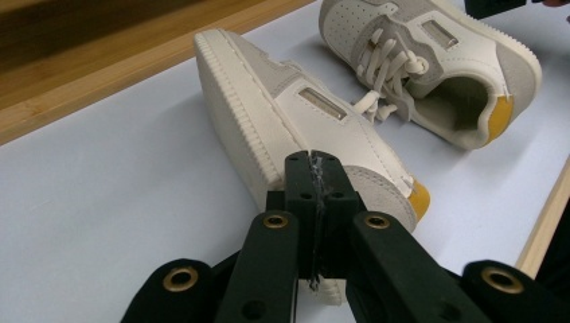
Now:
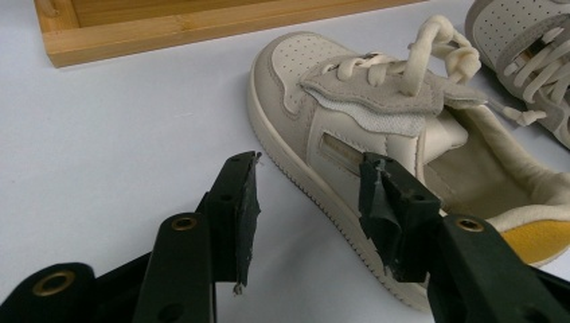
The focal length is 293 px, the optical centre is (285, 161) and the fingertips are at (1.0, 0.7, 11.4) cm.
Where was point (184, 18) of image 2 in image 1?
[35, 101]
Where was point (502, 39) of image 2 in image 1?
[347, 43]
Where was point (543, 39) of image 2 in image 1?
[372, 40]
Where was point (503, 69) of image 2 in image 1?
[356, 69]
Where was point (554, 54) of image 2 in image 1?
[383, 53]
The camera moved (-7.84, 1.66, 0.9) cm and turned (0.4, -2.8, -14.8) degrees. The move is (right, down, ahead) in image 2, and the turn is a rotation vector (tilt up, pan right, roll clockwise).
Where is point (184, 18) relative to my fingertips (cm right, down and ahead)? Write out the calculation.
Match in image 1: (35, 101)
Lens distortion: small
Corrected for the turn = (35, 101) rotated by (-0.4, 2.8, 14.8) degrees = (81, 48)
Disparity in x = 81 - 184 = -103 px
Pixels from centre = 81 - 285 = -204 px
Depth = (focal length · move right - pixels from centre · move ahead) / disparity = (293 · (-7.84) - (-204) · 0.9) / (-103) = (-2297.12 - (-183.6)) / (-103) = -2113.52 / (-103) = 20.5 cm
Right of the camera = (x - centre x) · depth / focal length = (184 - 285) · 20.5 / 293 = -7.1 cm
Down from the camera = (y - centre y) · depth / focal length = (18 - 161) · 20.5 / 293 = -10.0 cm
Offset = (right, down, depth) - fingertips = (-7.1, -10.0, 20.5) - (1.0, 0.7, 11.4) = (-8.1, -10.7, 9.1) cm
Would closing now pinch that exact spot? no
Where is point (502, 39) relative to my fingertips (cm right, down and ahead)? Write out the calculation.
Match in image 1: (347, 43)
Lens distortion: small
Corrected for the turn = (347, 43) rotated by (-0.4, 2.8, 14.8) degrees = (390, 66)
Disparity in x = 390 - 502 = -112 px
Pixels from centre = 390 - 285 = 105 px
Depth = (focal length · move right - pixels from centre · move ahead) / disparity = (293 · (-7.84) - 105 · 0.9) / (-112) = (-2297.12 - 94.5) / (-112) = -2391.62 / (-112) = 21.4 cm
Right of the camera ≈ 16.1 cm
Down from the camera ≈ -9.0 cm
Offset = (right, down, depth) - fingertips = (16.1, -9.0, 21.4) - (1.0, 0.7, 11.4) = (15.1, -9.7, 10.0) cm
Would closing now pinch that exact spot? no
